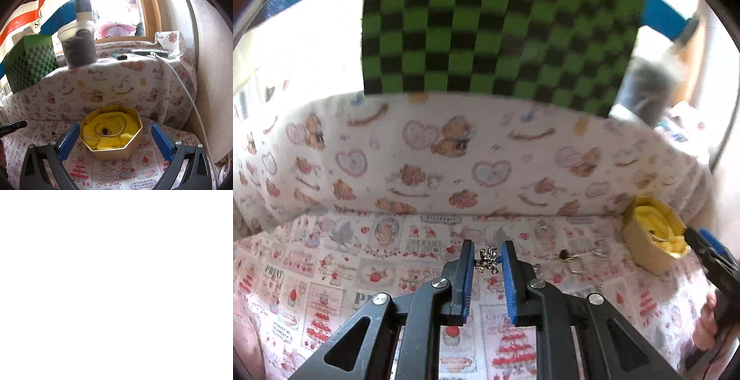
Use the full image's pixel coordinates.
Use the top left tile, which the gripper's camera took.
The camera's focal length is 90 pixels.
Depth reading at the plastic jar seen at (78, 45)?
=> About 0.155 m
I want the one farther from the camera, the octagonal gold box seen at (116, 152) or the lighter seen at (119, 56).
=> The lighter
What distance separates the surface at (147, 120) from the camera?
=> About 0.224 m
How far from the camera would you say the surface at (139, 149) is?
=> About 0.155 m
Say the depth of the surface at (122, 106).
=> About 0.209 m
